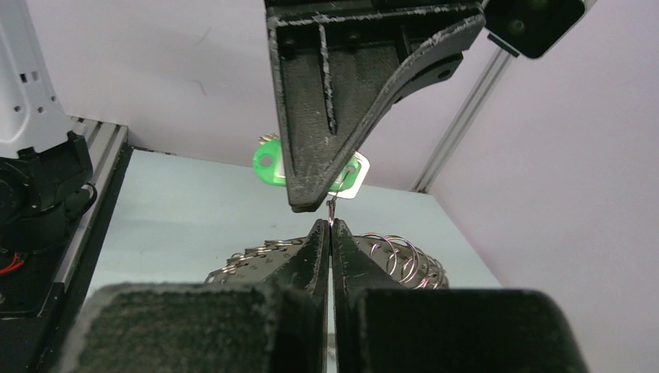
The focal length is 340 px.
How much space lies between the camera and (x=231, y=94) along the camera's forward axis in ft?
2.177

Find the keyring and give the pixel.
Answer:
(260, 259)

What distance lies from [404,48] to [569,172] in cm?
60.0

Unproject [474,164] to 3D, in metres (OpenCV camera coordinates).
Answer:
(0.340, -0.057, 0.798)

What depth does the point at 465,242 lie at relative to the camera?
2.518 ft

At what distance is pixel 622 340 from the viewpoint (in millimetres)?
503

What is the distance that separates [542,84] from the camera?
0.667 meters

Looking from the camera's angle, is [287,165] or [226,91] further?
[226,91]

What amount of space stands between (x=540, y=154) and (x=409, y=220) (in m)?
0.292

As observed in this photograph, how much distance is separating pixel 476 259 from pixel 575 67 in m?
0.418

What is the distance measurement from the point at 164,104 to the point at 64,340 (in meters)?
0.444

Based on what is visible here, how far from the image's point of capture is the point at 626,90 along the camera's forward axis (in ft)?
1.766

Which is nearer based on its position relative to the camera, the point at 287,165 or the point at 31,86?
the point at 287,165

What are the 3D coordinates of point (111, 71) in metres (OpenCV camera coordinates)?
(-0.390, -0.207, 0.585)

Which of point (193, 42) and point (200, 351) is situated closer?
point (200, 351)

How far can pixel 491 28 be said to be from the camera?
0.625 ft

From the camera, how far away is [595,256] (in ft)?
1.795

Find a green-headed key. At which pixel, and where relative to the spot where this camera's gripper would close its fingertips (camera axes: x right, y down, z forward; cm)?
[267,165], offset (-3.0, -2.7, 0.7)

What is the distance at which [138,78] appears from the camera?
0.603 m
